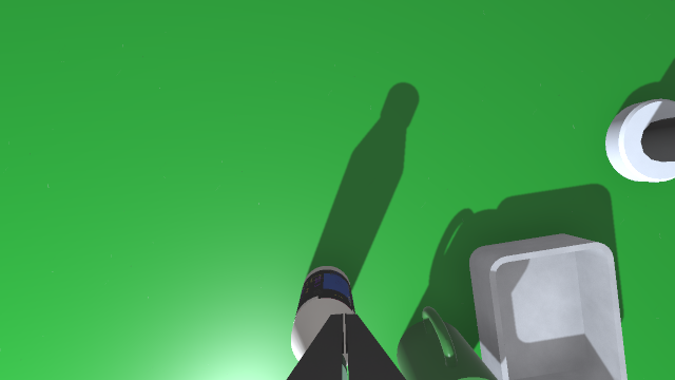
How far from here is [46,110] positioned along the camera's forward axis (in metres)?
0.358

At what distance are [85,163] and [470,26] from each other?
0.451 metres

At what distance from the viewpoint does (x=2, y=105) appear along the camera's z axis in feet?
1.170

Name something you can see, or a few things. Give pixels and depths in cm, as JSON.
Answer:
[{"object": "bottle", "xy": [319, 306], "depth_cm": 25.8}, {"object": "tray", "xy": [548, 309], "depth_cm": 37.8}, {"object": "mug", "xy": [428, 354], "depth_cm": 31.7}]

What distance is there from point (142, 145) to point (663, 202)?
595 mm

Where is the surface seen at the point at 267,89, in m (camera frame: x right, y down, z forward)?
(-0.077, -0.111, 0.362)

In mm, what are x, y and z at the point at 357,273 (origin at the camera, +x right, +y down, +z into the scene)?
(22, 96, 374)

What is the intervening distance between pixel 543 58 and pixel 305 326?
1.237ft

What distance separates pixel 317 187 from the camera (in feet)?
1.209

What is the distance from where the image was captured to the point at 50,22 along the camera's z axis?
354 millimetres

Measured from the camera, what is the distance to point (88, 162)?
361mm

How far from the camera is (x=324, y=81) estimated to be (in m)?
0.363

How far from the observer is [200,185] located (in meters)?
0.365

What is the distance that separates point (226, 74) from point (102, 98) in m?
0.137

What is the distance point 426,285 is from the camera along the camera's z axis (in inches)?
14.81
